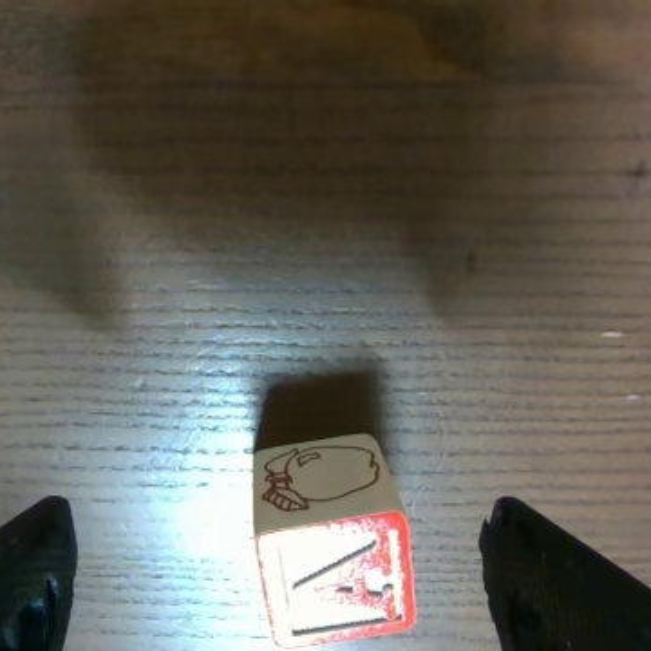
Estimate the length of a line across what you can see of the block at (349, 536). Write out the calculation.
Physical size ≈ 2.8 cm
Edges: (255, 548), (410, 529)
Size in pixels = sqrt((410 - 255)^2 + (548 - 529)^2) = 156 px
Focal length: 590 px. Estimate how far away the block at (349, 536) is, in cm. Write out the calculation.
Depth = focal length * physical size / size in pixels = 590 * 2.8 / 156 = 10.6 cm
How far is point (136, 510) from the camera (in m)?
0.139
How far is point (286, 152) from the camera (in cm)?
11.5
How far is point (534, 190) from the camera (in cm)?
12.0
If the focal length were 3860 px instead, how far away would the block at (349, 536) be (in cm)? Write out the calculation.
Depth = focal length * physical size / size in pixels = 3860 * 2.8 / 156 = 69.3 cm
